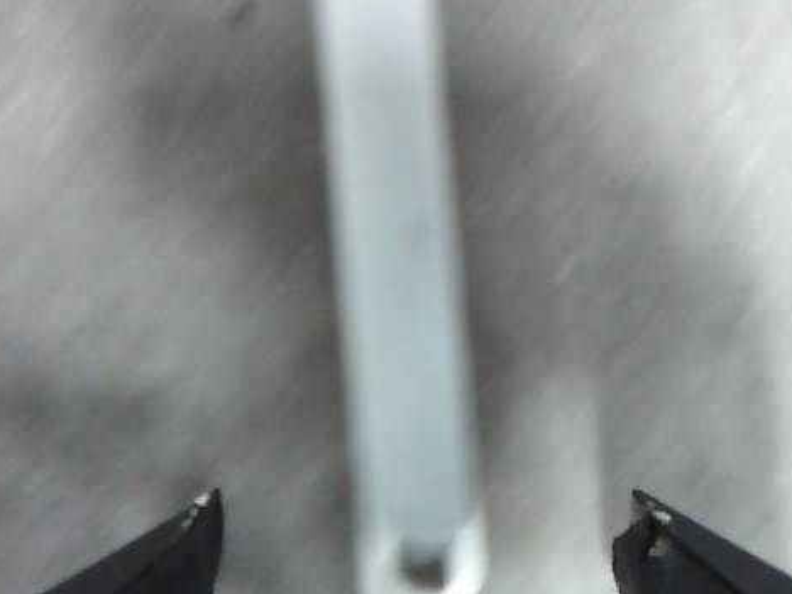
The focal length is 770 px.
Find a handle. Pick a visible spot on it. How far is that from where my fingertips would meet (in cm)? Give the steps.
Where the fingertips would meet: at (423, 520), depth ≈ 13.3 cm
Handle: at (393, 297), depth ≈ 14.3 cm
Forward = object depth - fingertip depth = 14.3 - 13.3 = 1.0 cm
Right of the fingertips ≈ -0.6 cm
Down from the fingertips ≈ -4.0 cm
Total distance = sqrt(forward^2 + right^2 + down^2) = sqrt(1.0^2 + (-0.6)^2 + (-4.0)^2) = 4.2 cm
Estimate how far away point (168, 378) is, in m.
0.137
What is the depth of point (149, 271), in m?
0.139
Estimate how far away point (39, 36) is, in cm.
14.1
